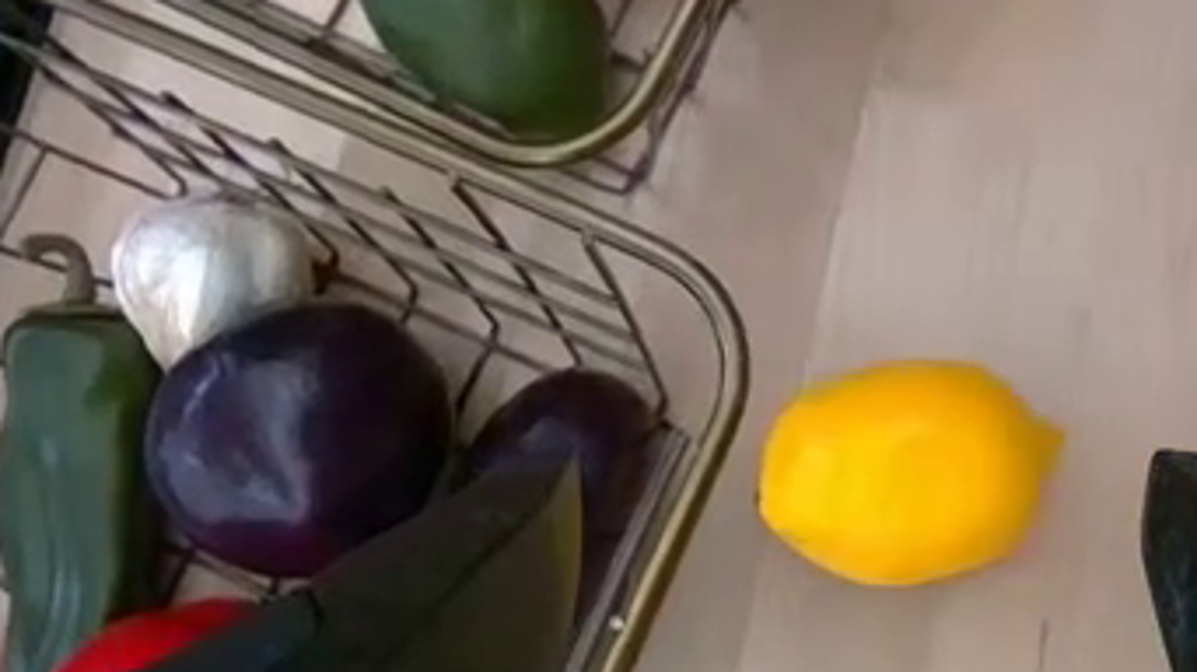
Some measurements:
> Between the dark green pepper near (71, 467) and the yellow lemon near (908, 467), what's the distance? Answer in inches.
7.9 inches
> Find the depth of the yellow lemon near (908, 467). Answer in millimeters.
249 millimeters
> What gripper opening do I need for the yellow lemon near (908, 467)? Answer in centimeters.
6.7 centimeters
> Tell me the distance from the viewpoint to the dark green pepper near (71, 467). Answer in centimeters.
27.3 centimeters
